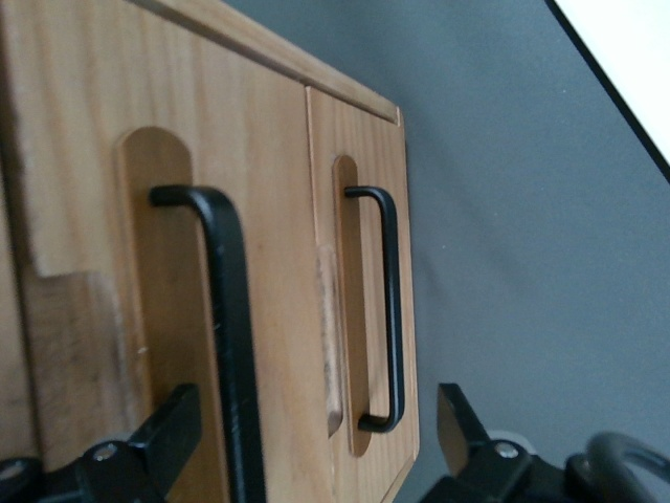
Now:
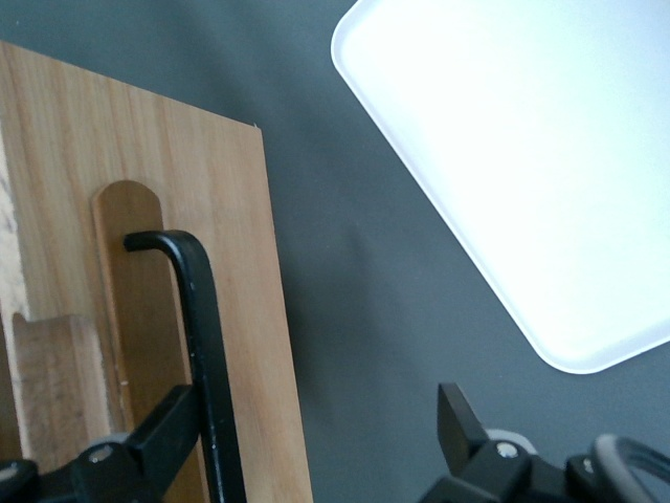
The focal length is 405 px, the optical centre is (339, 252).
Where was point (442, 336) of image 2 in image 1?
[649, 334]
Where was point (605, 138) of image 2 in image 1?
out of view
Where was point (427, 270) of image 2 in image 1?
[640, 251]
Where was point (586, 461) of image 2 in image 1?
on the gripper
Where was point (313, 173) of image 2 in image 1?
[488, 122]
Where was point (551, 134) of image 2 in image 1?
out of view
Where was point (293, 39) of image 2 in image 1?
out of view
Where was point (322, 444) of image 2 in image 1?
hidden
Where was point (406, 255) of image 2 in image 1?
[611, 229]
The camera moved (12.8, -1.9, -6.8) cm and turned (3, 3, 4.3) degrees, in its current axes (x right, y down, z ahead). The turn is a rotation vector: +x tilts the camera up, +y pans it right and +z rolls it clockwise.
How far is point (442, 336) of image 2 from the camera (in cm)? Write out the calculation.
Same point in image 1: (649, 334)
Lens distortion: small
Corrected for the turn = (649, 334) rotated by (-3, -3, -4.3) degrees = (625, 331)
Parallax in x = 625 - 442 = 183 px
Pixels from centre = 625 - 339 = 286 px
Depth = (focal length × move right - pixels from centre × move ahead) / parallax = (405 × 12.8 - 286 × (-6.8)) / 183 = (5184 - (-1944.8)) / 183 = 7128.8 / 183 = 39.0 cm
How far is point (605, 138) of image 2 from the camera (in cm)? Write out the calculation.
Same point in image 1: out of view, so can't triangulate
Estimated depth ≈ 30.9 cm
